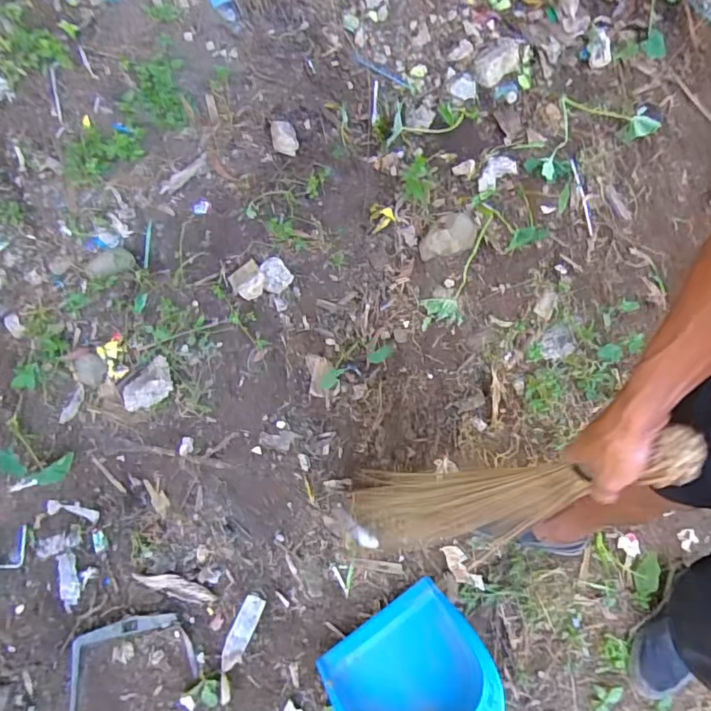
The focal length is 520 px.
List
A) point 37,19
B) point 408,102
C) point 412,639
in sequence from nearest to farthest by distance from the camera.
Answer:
point 412,639
point 37,19
point 408,102

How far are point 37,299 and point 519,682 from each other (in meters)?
1.328

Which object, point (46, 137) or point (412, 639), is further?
point (46, 137)

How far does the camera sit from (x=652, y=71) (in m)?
1.523

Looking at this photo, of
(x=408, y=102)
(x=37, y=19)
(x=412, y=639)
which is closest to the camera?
(x=412, y=639)

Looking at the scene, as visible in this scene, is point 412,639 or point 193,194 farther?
point 193,194

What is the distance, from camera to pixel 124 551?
113.2 cm

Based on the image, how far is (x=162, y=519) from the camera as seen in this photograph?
1161mm

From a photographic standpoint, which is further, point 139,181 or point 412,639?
point 139,181

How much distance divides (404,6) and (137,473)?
4.767 feet

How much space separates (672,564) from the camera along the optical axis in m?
1.079

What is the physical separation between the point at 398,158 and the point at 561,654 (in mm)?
1253

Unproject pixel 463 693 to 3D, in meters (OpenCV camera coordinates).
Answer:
(0.197, 0.616, 0.940)

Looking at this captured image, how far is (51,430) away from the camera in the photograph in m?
1.176

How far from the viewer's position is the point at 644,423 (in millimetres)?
487

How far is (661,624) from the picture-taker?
39.76 inches

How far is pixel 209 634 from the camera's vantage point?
107.3 centimetres

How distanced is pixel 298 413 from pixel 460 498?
1.857 ft

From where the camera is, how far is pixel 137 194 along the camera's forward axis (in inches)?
50.54

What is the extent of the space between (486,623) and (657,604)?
34.3 cm

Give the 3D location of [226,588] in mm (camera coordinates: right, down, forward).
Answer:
(-277, 499, 1107)

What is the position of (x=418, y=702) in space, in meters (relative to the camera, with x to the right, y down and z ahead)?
(0.116, 0.645, 0.958)

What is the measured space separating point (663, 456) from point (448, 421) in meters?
0.740
